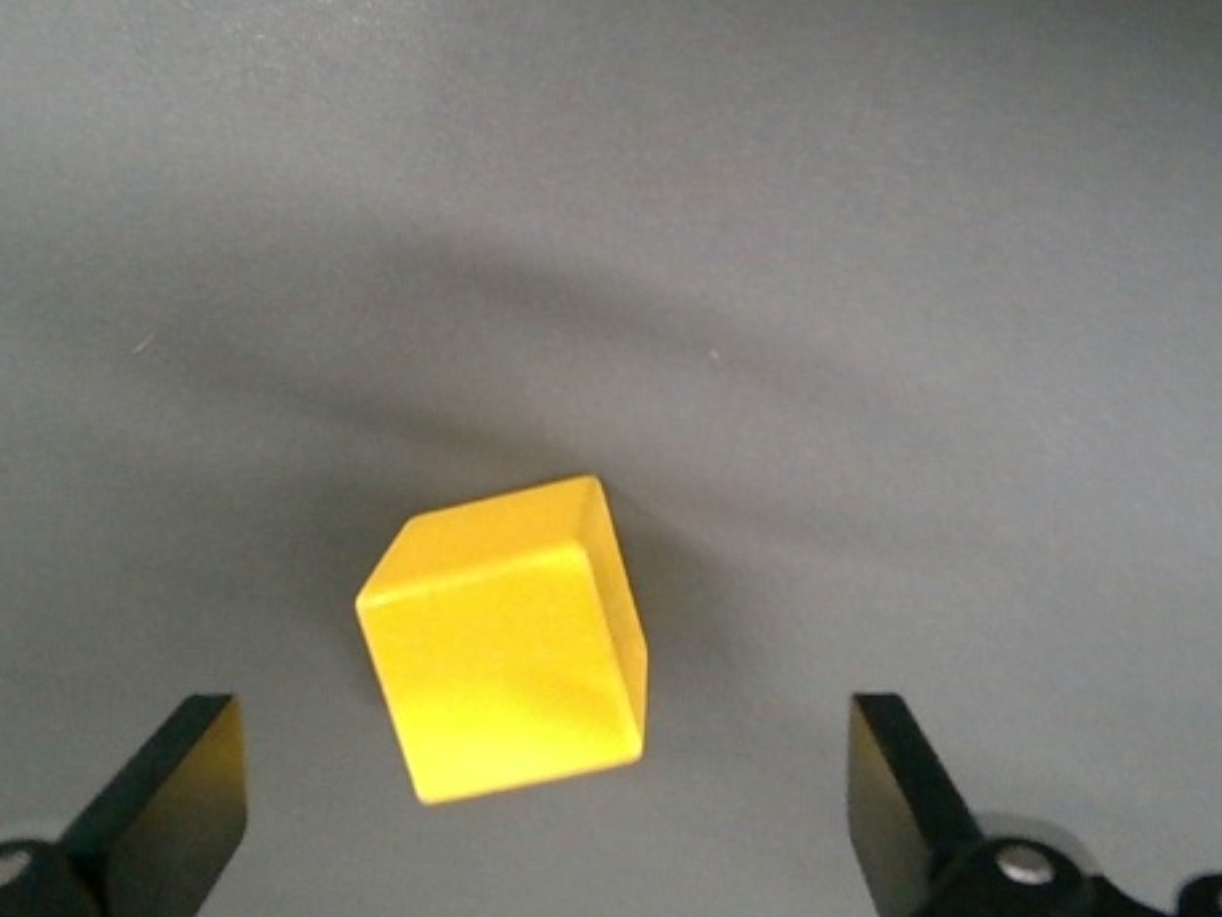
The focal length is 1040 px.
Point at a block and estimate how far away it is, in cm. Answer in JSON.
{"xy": [506, 637], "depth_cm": 20.8}
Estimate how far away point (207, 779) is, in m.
0.140
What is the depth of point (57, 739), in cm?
27.6
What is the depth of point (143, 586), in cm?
26.7
